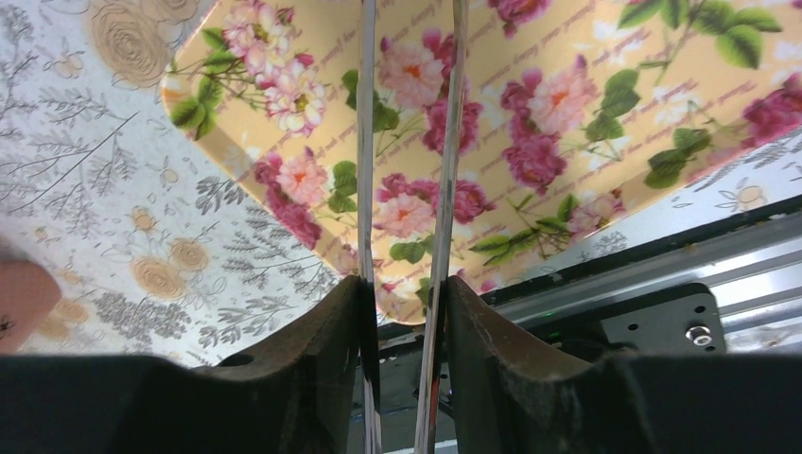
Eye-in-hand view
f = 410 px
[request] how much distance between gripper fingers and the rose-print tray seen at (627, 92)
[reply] 0.149 m.
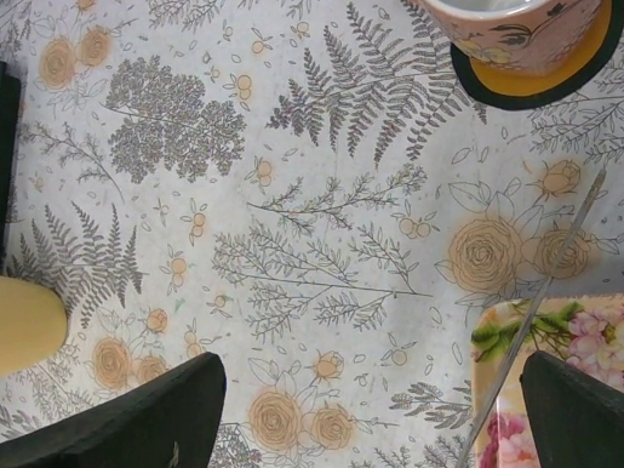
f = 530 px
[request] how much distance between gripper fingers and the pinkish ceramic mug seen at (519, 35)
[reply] 0.139 m.
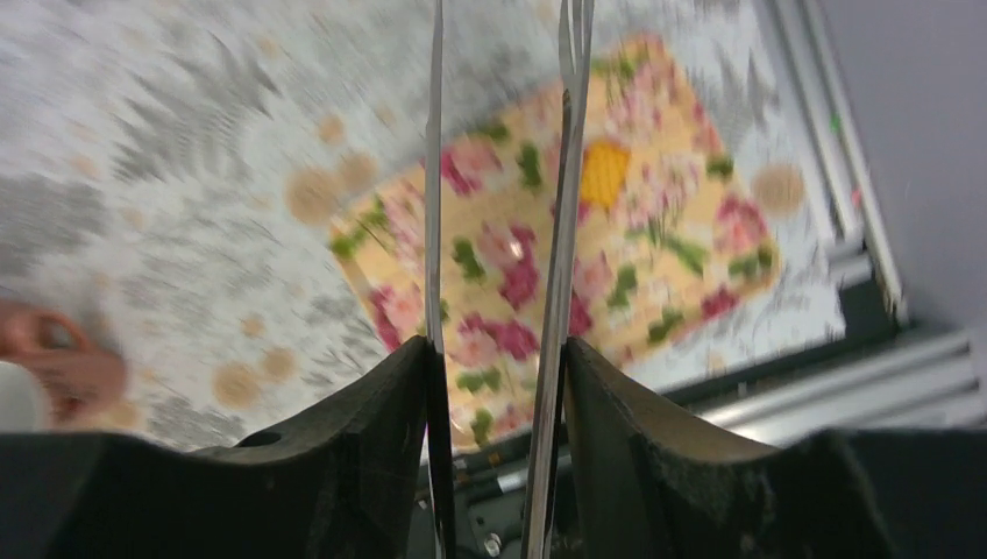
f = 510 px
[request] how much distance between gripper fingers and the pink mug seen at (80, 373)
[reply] 0.385 m.
